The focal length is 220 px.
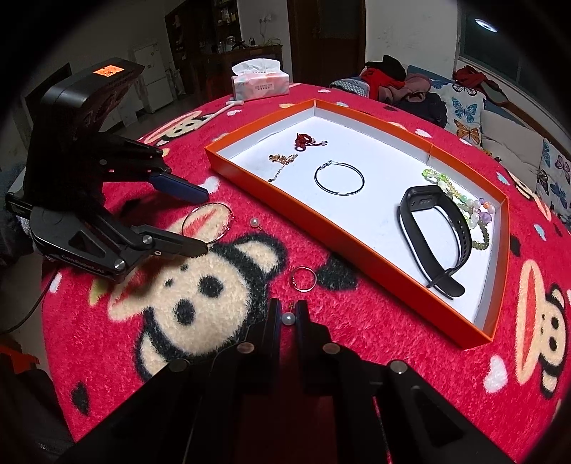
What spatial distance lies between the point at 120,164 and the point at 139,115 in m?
4.68

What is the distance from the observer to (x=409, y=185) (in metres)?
0.20

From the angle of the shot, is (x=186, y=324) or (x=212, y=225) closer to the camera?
(x=186, y=324)

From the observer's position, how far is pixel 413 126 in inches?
11.62

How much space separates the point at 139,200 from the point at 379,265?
0.862 feet

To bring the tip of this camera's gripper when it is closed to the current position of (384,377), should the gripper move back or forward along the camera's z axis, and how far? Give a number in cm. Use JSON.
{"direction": "back", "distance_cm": 6.4}

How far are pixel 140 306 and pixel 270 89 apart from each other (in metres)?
0.47

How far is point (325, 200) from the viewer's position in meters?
0.19

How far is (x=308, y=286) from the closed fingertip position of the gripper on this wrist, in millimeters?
24

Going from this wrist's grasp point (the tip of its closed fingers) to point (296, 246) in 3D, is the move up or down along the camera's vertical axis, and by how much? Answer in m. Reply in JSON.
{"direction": "up", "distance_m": 0.037}

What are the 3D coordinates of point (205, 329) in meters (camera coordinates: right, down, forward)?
(-0.053, 0.054, 0.130)

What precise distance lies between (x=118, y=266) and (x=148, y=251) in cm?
2.7

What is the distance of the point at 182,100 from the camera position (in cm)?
314.6

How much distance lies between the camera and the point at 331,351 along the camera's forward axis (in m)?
0.08

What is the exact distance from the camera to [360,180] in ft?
0.67

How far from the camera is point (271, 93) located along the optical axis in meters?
0.40

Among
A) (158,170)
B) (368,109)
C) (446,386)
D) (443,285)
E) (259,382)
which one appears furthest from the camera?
(368,109)

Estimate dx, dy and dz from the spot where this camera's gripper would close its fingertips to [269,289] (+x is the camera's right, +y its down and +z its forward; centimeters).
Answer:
(-1.2, -0.8, 1.6)

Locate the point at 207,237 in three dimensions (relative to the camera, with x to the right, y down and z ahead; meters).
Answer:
(-0.065, -0.008, 0.175)

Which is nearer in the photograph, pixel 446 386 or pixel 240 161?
pixel 446 386

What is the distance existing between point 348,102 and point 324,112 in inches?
5.64

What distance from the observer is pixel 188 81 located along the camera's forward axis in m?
3.01

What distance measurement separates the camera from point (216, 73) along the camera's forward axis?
1.87 meters

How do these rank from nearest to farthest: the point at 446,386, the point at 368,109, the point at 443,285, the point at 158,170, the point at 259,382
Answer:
the point at 259,382, the point at 446,386, the point at 443,285, the point at 158,170, the point at 368,109

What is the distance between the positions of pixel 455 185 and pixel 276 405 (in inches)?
11.11

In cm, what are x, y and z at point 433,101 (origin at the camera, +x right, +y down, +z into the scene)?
(92.7, -91.8, 91.9)

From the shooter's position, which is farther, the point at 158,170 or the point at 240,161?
the point at 240,161
